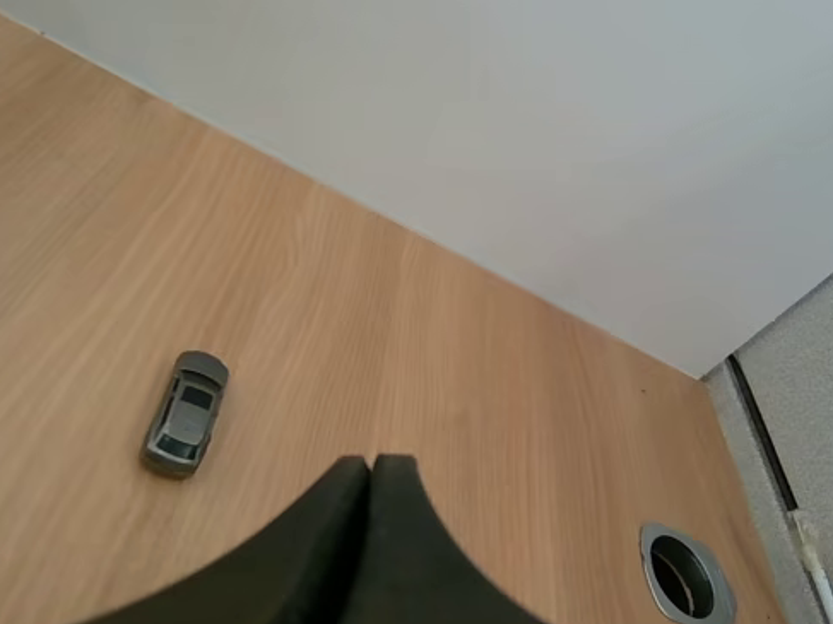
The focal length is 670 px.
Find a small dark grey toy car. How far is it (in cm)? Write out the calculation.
Location: (178, 438)
Edges: (161, 404), (213, 425)
Size in the image = sqrt((213 - 161)**2 + (425 - 404)**2) = 56 px
Real size ~ 2.5 cm
Distance = focal length * real size / size in the image = 670 * 2.5 / 56 = 29.9 cm
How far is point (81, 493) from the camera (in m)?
0.27
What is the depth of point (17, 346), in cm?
29.7
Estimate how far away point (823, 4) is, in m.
0.41
